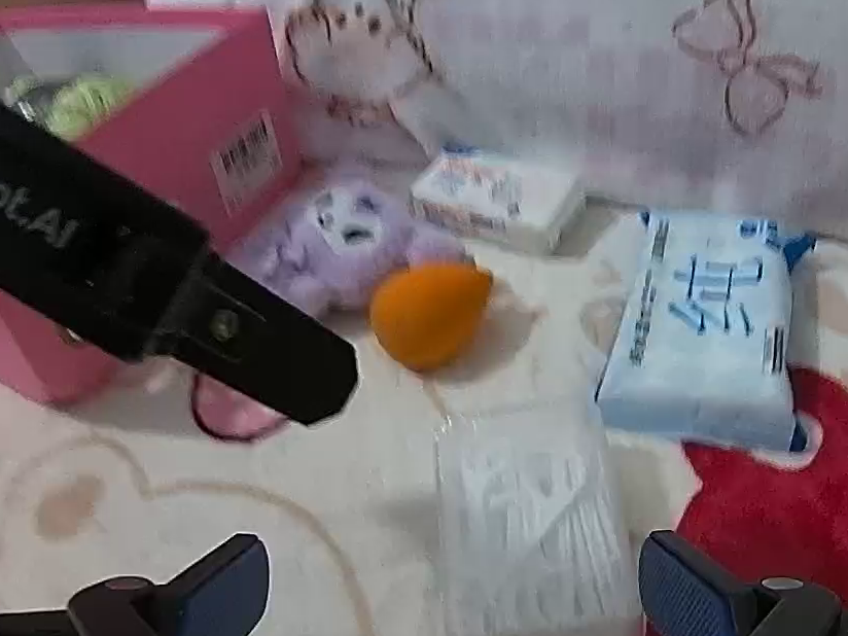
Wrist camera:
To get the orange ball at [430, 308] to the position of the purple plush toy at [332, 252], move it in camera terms 4.4 centimetres left, 2.7 centimetres up and 2.4 centimetres forward.
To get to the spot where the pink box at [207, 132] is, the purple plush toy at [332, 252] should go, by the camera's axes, 6.8 centimetres left, 6.5 centimetres up and 1.8 centimetres forward.
